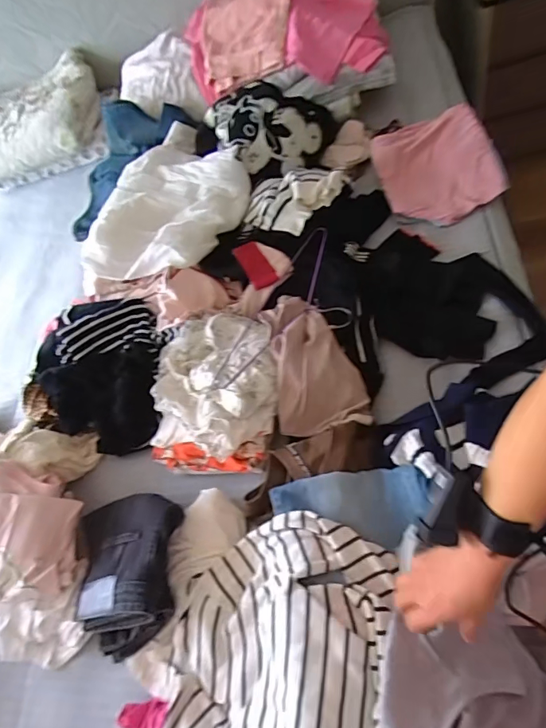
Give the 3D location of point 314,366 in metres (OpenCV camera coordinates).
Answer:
(0.067, 0.004, 0.719)

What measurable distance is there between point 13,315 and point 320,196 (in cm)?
86.7

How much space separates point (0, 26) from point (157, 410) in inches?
55.79

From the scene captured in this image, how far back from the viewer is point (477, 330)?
75.4 centimetres

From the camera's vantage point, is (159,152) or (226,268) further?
(159,152)

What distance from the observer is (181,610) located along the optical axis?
64.0 cm

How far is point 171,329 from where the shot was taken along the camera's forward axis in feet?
2.793

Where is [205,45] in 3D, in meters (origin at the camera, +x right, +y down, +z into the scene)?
(-0.168, -0.796, 1.114)

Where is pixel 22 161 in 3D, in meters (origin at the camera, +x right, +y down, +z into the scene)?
(-0.761, -0.616, 1.353)

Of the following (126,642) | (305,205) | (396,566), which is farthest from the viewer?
(305,205)

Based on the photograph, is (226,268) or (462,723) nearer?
(462,723)

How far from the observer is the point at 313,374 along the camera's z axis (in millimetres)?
717

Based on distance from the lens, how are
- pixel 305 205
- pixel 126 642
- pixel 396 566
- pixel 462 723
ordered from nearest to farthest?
pixel 462 723, pixel 396 566, pixel 126 642, pixel 305 205

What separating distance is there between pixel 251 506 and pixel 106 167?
101.0cm

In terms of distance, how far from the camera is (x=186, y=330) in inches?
32.92

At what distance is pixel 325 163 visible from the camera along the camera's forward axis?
105.0cm

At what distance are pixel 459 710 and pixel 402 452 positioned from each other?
0.293 m

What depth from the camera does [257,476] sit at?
788 millimetres

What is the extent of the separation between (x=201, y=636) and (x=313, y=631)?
18.5 centimetres

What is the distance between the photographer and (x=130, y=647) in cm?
67.2

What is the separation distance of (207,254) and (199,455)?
16.27 inches

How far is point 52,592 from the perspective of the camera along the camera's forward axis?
71.3 centimetres
